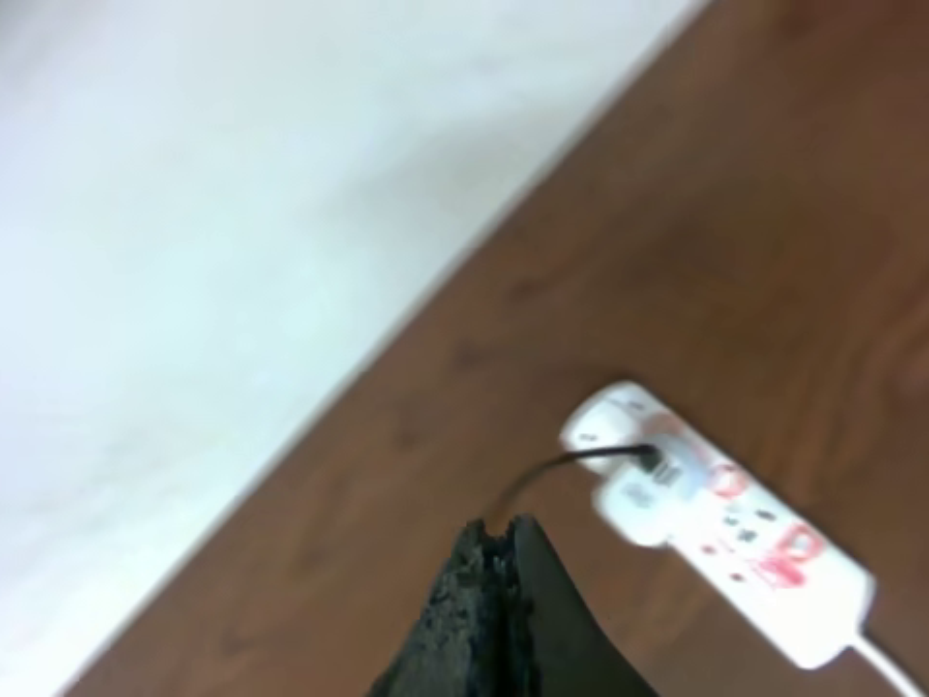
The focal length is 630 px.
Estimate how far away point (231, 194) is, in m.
0.427
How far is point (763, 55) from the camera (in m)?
0.556
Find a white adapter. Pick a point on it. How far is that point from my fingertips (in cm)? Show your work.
Where the fingertips would meet: pixel (475, 576), depth: about 9.5 cm
White adapter: pixel (682, 502), depth: about 39.3 cm
Ahead = object depth - fingertip depth = 39.3 - 9.5 = 29.8 cm
Right of the fingertips: about 12.9 cm
Down from the fingertips: about 6.3 cm
Straight-line distance = sqrt(ahead^2 + right^2 + down^2) = sqrt(29.8^2 + 12.9^2 + 6.3^2) = 33.1 cm
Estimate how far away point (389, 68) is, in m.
0.441
